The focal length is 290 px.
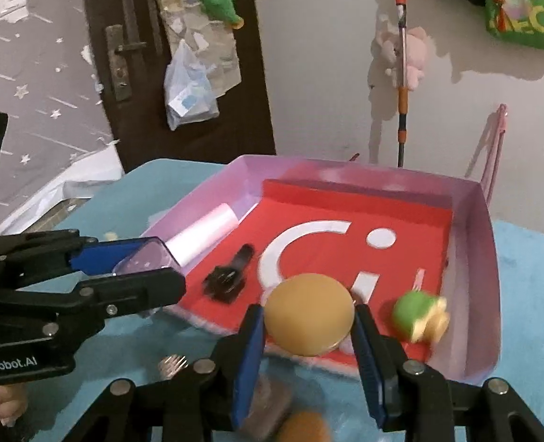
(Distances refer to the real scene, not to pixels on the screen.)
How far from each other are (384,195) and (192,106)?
78.9 cm

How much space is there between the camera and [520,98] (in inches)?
27.19

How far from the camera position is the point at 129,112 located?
32.23 inches

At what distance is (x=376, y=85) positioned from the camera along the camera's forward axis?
3.394ft

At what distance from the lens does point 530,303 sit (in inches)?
7.58

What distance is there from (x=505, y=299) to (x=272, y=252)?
25.8 centimetres

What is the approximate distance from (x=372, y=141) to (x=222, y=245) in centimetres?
104.6

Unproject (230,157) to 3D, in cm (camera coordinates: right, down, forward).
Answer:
(-19.2, -28.6, 128.2)

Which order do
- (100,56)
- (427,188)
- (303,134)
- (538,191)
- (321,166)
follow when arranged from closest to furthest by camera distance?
(427,188) < (321,166) < (100,56) < (538,191) < (303,134)

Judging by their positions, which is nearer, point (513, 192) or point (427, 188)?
point (427, 188)

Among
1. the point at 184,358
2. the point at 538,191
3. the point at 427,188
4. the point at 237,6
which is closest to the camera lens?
the point at 184,358

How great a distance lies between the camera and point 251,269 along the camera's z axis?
0.308 m

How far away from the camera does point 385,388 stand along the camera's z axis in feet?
0.217

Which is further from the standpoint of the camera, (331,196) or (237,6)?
(237,6)

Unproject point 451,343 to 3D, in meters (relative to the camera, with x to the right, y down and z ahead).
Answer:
(0.147, 0.101, 0.191)

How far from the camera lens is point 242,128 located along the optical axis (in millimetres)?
1286

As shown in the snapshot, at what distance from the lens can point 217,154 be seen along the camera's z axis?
3.960ft

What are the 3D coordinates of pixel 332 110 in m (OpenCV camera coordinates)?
(0.261, -0.501, 1.215)

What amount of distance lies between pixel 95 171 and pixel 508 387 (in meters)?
0.902

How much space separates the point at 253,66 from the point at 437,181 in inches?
46.73

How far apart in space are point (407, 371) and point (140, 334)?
269 millimetres

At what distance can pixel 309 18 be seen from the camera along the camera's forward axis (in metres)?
1.012

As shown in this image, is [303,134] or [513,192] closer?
[513,192]
